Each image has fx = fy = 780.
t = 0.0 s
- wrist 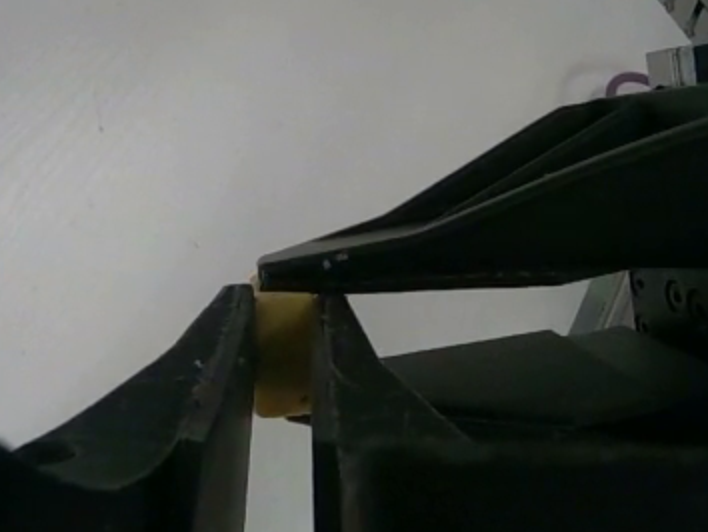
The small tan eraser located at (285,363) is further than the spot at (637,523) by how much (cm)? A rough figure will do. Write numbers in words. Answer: Eleven centimetres
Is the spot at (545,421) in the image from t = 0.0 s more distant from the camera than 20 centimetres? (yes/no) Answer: No
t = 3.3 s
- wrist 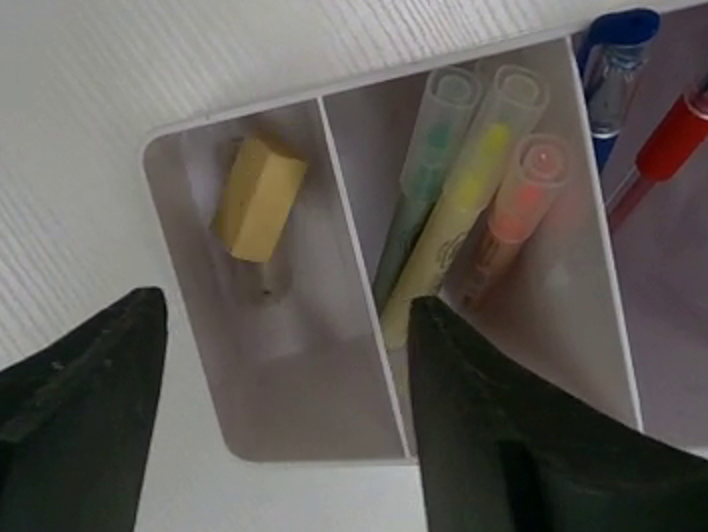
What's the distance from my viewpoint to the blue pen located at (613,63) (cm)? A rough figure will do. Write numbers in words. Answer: Sixteen centimetres
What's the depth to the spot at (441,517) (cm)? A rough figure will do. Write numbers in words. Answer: Twelve centimetres
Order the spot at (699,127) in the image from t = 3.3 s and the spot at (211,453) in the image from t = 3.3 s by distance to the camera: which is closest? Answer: The spot at (699,127) in the image from t = 3.3 s
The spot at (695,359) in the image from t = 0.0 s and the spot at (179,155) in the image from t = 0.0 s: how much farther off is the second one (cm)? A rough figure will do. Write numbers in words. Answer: Twenty-two centimetres
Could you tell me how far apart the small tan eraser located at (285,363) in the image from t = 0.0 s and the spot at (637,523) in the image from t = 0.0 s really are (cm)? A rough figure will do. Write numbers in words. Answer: Eleven centimetres
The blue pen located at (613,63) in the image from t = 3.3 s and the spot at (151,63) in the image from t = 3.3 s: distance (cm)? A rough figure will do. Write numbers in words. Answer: Sixteen centimetres
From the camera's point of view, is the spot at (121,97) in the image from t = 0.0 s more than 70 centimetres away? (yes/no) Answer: No
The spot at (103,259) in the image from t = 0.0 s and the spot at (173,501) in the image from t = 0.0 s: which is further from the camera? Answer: The spot at (103,259) in the image from t = 0.0 s
